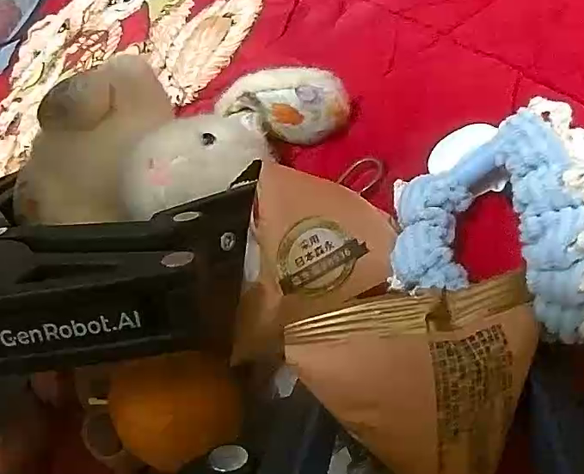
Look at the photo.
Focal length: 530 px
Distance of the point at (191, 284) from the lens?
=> 11.2 centimeters from the camera.
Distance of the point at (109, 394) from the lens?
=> 14.0 centimeters from the camera.
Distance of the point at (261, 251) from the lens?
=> 12.9 centimeters from the camera.
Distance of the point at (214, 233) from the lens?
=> 12.6 centimeters from the camera.
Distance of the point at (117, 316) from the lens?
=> 11.0 centimeters from the camera.
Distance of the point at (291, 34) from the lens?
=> 23.3 centimeters from the camera.
